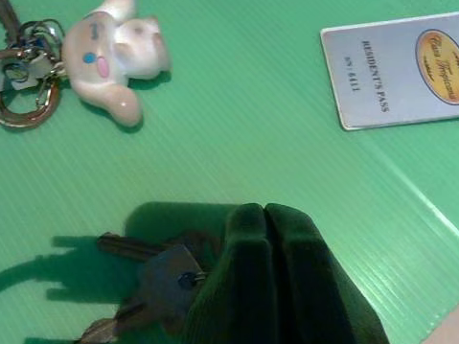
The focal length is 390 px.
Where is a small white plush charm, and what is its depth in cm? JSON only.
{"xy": [110, 48], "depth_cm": 14.2}
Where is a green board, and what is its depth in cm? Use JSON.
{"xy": [421, 206], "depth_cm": 15.4}
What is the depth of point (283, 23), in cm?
17.9
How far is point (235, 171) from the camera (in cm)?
15.5
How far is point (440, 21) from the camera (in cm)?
17.9
